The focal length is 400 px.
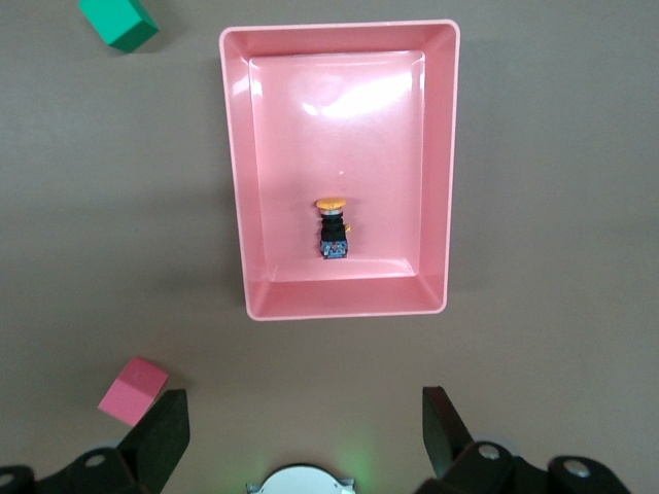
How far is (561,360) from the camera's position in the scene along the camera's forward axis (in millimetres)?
621

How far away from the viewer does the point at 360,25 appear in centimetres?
39.6

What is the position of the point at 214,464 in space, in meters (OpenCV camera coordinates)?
(-0.199, 0.367, 0.671)

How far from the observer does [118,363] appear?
610mm

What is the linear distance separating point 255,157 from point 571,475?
1.594 feet

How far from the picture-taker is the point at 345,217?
549 millimetres

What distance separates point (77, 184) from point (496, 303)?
611 millimetres

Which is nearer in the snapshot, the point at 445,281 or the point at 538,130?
the point at 445,281

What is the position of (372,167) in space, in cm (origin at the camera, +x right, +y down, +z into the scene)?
(5.4, -10.8, 52.8)

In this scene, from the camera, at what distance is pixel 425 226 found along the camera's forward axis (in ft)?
1.742

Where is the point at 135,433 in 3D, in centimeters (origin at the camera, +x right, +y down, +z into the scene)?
(-5.8, 5.5, 11.7)

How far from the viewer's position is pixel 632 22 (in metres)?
0.481

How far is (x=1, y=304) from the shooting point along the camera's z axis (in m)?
0.577

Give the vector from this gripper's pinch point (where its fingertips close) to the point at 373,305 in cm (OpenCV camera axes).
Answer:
(6.3, 1.1, 33.6)

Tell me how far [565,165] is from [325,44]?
1.154 feet

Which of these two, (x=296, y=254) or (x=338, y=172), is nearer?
(x=338, y=172)

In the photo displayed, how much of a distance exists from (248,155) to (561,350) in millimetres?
549

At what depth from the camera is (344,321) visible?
1.952 feet

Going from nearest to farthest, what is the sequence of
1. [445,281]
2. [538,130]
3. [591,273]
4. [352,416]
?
1. [445,281]
2. [538,130]
3. [591,273]
4. [352,416]

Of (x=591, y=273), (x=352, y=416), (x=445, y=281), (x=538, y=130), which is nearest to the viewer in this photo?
(x=445, y=281)

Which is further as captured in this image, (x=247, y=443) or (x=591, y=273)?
(x=247, y=443)

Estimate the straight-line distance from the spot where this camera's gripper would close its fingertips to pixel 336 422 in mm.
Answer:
535

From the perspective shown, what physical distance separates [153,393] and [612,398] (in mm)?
719

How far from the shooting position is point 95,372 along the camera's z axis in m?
0.614

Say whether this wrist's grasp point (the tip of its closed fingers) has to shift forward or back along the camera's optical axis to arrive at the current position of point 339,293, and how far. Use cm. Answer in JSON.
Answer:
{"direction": "forward", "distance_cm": 37.0}

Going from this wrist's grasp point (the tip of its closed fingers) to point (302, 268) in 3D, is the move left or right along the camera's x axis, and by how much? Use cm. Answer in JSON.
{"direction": "left", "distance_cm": 3.1}

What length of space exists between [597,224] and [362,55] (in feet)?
1.311
